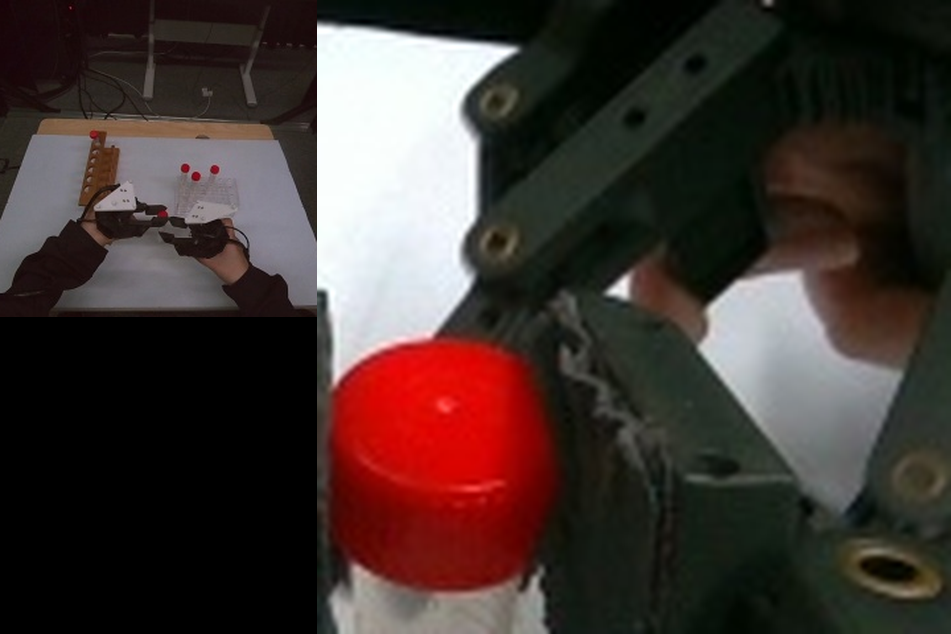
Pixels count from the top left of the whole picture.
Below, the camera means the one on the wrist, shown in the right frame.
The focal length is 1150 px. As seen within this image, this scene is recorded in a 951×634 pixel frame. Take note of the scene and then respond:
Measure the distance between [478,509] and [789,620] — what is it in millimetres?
25

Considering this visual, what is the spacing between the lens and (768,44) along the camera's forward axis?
157mm

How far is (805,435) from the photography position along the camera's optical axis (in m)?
0.34

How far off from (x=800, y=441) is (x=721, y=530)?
27.0 centimetres

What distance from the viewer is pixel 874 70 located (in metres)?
0.16

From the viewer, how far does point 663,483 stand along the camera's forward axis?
0.08 metres

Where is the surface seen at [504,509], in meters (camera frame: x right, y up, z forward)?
(-0.010, -0.015, 0.088)

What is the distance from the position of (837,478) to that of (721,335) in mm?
63

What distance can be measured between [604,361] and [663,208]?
7.9cm

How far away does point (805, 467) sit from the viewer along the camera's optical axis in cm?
33.4

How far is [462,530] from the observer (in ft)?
0.28

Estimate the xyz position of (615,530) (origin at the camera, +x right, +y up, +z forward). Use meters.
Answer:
(-0.002, -0.015, 0.083)

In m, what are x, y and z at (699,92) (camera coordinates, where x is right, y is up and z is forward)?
(0.008, 0.029, 0.158)

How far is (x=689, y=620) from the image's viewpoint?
78 millimetres

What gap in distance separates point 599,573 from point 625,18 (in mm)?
102

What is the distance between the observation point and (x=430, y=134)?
438 mm

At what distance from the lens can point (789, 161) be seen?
7.52 inches

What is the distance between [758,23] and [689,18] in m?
0.02
